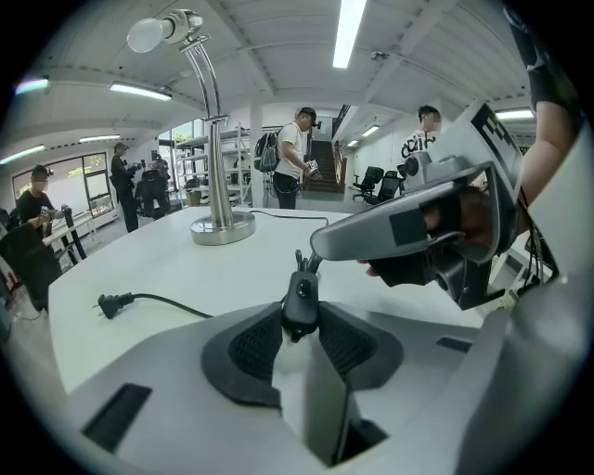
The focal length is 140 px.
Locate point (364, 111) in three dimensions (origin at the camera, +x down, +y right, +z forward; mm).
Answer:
(-3027, 1617, 2557)

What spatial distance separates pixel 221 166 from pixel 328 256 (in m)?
0.28

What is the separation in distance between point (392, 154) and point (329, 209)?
90.87 inches

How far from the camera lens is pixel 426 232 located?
0.07m

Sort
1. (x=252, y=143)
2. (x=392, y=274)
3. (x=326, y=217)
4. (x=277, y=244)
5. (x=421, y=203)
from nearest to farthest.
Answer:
(x=421, y=203) → (x=392, y=274) → (x=277, y=244) → (x=326, y=217) → (x=252, y=143)

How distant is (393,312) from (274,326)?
0.13 meters

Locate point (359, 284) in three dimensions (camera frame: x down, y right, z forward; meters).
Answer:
(0.064, 0.080, 0.169)

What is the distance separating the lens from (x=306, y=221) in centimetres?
38.9

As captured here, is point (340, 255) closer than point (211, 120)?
Yes

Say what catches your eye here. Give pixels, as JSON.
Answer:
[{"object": "bench", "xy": [167, 270]}]

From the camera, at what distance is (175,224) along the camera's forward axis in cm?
34.0

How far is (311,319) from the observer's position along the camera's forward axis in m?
0.09

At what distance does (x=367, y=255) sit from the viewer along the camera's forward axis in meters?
0.09

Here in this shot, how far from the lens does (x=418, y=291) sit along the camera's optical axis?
146 millimetres

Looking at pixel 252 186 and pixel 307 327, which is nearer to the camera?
pixel 307 327

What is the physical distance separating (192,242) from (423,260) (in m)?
0.36

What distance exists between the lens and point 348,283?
0.559 ft

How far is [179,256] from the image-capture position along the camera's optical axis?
0.665 feet
